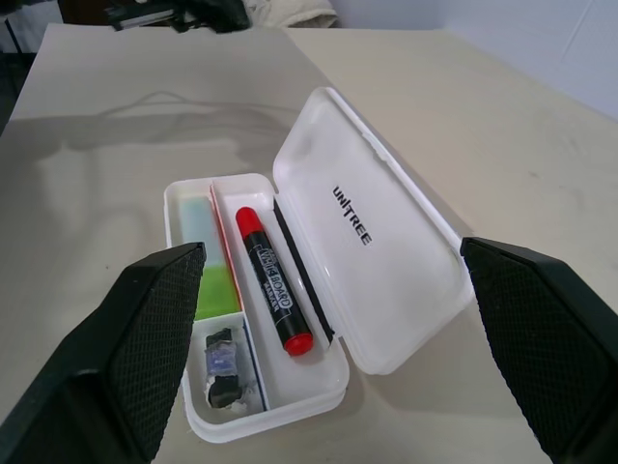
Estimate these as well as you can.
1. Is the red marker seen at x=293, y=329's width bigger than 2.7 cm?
No.
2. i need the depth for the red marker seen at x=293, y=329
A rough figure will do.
Approximately 0.22 m.
